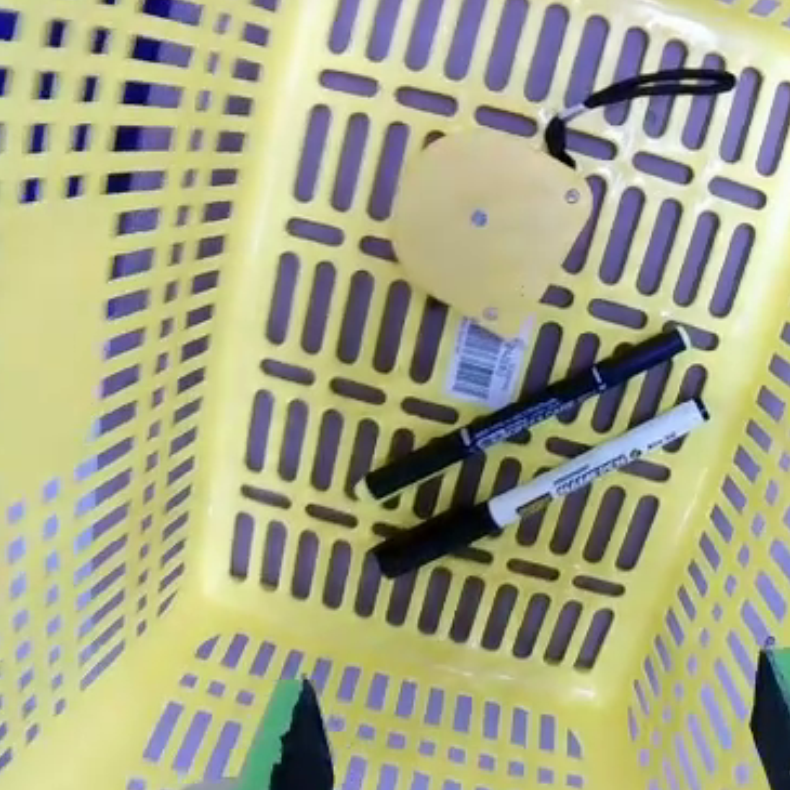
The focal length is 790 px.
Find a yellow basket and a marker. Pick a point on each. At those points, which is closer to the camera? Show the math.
Yellow basket: pixel (115, 338), depth ≈ 20.4 cm
Marker: pixel (449, 533), depth ≈ 29.6 cm
Compare the depths: 20.4 < 29.6
Closer: yellow basket
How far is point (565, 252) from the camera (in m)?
0.244
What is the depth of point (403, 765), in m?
0.281
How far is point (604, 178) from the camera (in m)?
0.254
